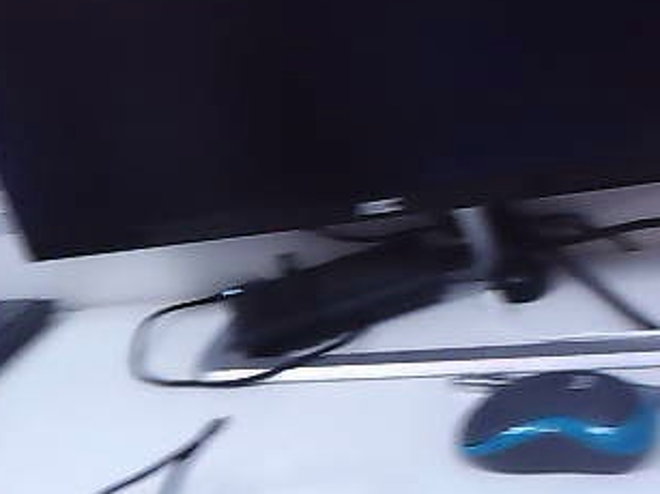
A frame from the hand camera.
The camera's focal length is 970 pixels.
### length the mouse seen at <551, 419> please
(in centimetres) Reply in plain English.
Along its longest axis, the mouse seen at <551, 419> measures 8.9 cm.

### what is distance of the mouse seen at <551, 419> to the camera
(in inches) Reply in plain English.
The estimated depth of the mouse seen at <551, 419> from the camera is 18.1 in.

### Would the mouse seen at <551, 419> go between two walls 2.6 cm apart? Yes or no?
No.

